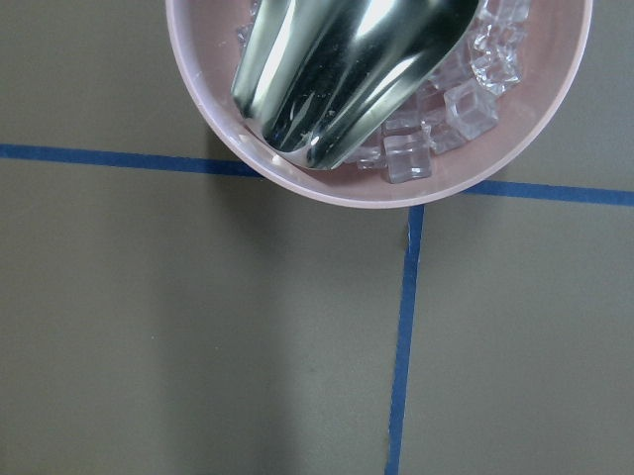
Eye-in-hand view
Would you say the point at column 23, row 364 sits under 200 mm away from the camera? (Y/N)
N

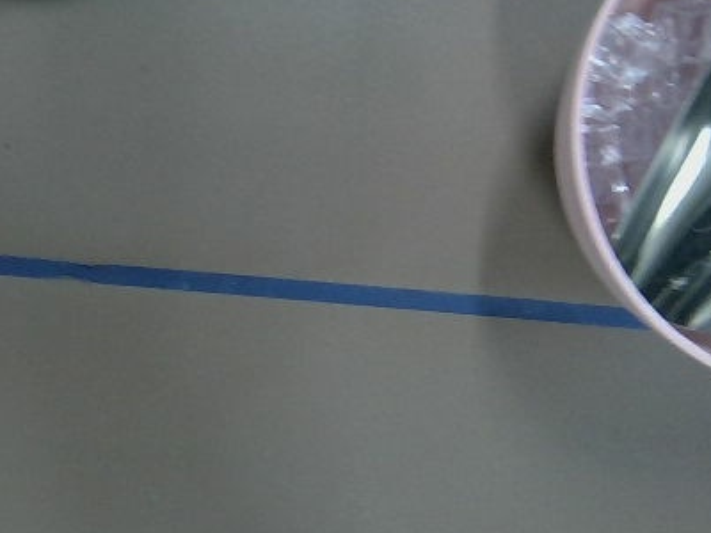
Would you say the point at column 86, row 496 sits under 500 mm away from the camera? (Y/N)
Y

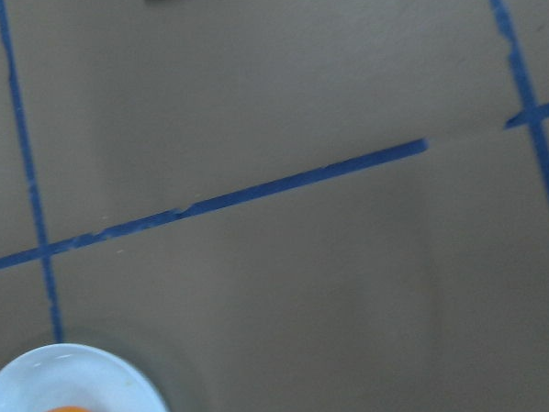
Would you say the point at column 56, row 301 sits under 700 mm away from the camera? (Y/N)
Y

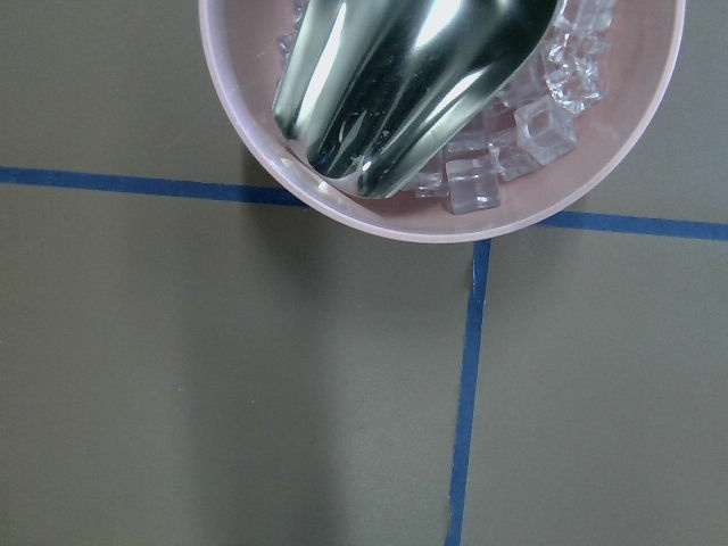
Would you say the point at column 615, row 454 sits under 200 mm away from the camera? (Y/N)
N

